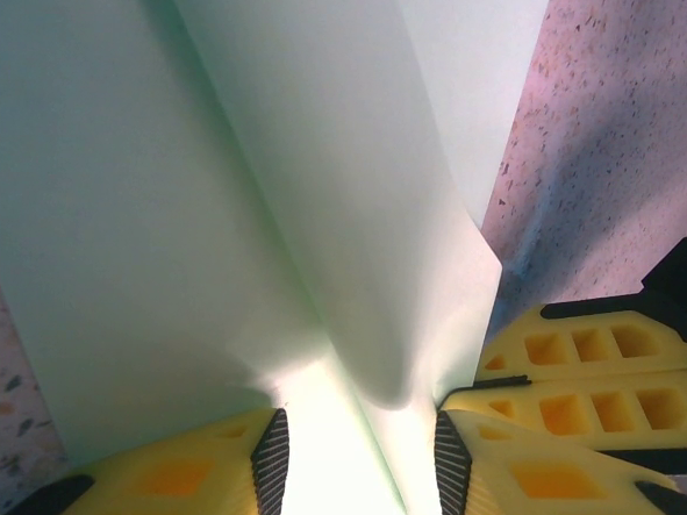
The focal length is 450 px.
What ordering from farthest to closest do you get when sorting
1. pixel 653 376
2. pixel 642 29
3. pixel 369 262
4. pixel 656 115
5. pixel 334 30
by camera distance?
pixel 656 115 > pixel 642 29 > pixel 653 376 > pixel 369 262 > pixel 334 30

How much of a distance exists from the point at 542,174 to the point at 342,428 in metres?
0.10

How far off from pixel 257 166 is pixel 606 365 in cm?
10.6

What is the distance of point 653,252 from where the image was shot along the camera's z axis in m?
0.33

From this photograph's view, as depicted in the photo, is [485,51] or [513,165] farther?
[513,165]

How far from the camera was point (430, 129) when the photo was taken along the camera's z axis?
3.51 inches

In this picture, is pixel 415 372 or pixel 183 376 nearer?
pixel 183 376

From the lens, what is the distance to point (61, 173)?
0.05 m

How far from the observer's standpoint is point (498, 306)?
156 mm

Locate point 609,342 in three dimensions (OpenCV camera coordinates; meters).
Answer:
(0.074, 0.024, 0.123)

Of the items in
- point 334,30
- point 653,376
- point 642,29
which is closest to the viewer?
point 334,30

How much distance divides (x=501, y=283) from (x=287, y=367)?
8.8 centimetres

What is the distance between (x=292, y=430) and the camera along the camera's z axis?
100mm

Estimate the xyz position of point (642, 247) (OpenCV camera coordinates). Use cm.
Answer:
(19.8, -0.7, 29.2)

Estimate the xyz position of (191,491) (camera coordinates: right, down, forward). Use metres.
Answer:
(-0.023, 0.035, 0.067)

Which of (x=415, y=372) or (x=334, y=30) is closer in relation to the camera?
(x=334, y=30)

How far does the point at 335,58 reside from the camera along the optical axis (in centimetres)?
6.6

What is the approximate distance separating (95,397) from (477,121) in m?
0.09

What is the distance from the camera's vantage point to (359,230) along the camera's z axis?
3.26 inches

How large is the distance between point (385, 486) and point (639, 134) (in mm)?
176

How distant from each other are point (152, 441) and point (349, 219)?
50 millimetres

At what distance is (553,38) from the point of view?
110 mm

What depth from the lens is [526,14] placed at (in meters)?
0.10
